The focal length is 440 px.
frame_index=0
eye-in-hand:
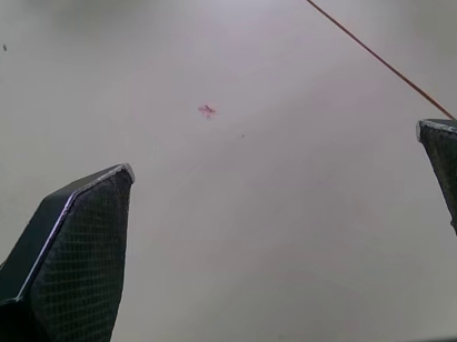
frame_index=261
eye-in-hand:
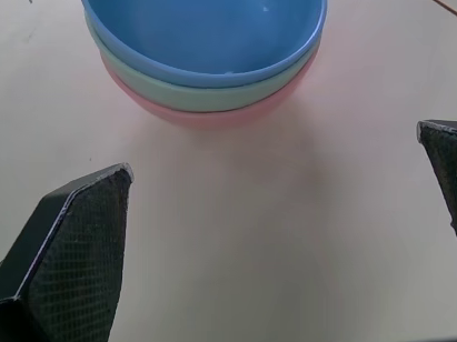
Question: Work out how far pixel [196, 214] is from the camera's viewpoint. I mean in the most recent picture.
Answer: It's about 24.9 cm away.

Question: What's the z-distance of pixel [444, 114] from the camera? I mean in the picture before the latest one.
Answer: It's roughly 29.2 cm from the lens.

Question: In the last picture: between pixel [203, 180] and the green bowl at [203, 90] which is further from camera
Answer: pixel [203, 180]

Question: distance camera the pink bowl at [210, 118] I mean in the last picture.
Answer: That's 22.4 cm.

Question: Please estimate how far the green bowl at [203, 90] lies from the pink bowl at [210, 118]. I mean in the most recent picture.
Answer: They're about 3.0 cm apart.

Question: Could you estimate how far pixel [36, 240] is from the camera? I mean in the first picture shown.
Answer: It's roughly 6.9 cm from the lens.

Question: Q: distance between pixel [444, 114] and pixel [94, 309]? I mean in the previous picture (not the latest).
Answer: Close to 28.1 cm.

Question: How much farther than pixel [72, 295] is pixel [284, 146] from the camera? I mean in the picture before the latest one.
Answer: Close to 20.3 cm.

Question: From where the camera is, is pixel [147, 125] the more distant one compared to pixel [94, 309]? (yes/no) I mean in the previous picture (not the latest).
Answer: yes

